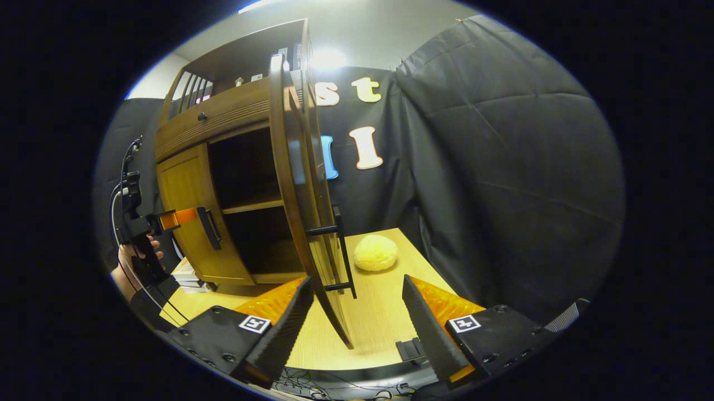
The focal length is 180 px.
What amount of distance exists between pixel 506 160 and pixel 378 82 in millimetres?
1112

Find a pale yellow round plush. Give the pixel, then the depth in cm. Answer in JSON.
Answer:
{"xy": [375, 252], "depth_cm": 62.3}

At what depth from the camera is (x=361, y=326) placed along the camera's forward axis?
394 millimetres

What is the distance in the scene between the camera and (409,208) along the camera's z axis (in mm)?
1245

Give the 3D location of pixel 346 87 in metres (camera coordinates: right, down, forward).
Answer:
(-0.085, -0.949, 1.005)

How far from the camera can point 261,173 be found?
0.699 m

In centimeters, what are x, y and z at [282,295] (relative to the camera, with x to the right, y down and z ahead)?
(-5.6, 7.6, 10.7)

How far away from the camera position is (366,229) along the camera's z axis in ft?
3.789

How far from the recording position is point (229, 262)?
17.83 inches

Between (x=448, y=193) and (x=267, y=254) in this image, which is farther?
(x=448, y=193)

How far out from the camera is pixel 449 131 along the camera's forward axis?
881 millimetres

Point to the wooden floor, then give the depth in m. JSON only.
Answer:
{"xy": [384, 322], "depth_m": 0.398}

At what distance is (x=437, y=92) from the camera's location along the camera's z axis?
2.712ft

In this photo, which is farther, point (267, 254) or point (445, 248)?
point (445, 248)

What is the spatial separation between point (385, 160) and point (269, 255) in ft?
3.076

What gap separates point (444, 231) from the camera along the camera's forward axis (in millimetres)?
1096

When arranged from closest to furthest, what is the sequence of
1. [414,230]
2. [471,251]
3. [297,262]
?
[297,262]
[471,251]
[414,230]

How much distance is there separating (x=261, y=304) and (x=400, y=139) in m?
1.281

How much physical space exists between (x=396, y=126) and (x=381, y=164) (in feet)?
1.132
